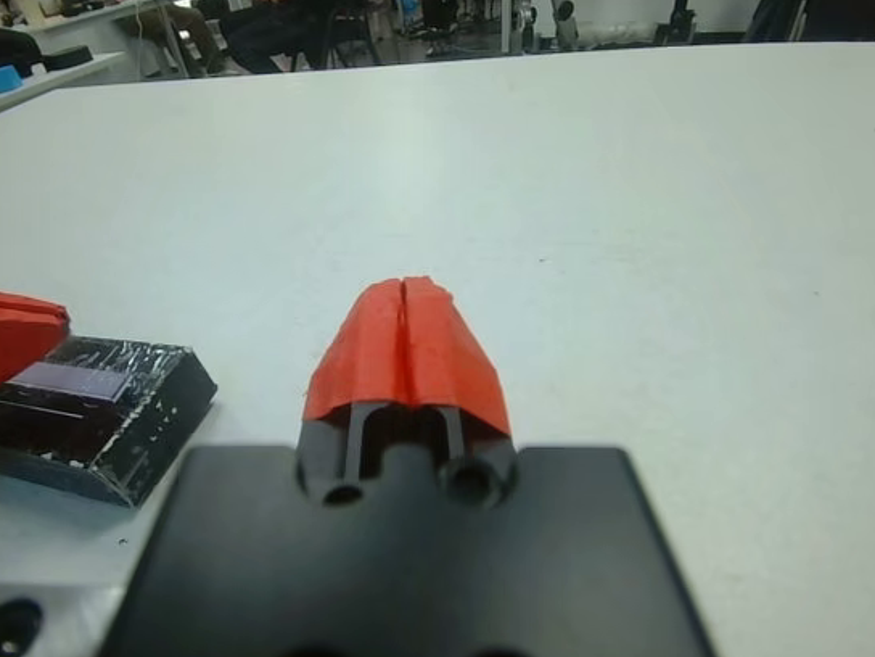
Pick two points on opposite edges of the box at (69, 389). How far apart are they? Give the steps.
True size ≈ 5.9 cm
Endpoints: (46, 484), (82, 339)
Size in the image = sqrt((82 - 46)^2 + (484 - 339)^2) = 149 px
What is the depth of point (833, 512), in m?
0.131
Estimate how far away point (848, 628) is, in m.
0.110
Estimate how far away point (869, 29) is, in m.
1.249
